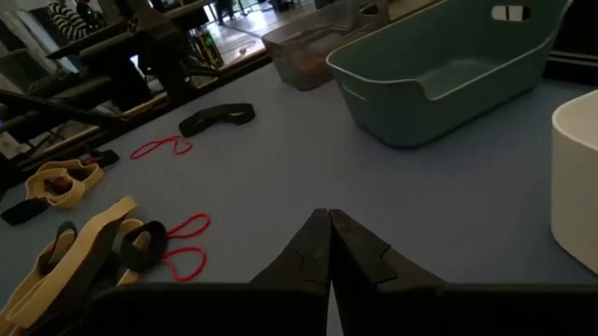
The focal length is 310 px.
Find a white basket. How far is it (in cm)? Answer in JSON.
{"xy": [576, 115], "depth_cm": 15.5}
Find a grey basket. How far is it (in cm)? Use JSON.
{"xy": [453, 60], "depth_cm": 39.1}
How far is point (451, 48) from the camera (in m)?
0.385
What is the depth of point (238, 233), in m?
0.278
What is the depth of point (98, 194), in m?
0.438
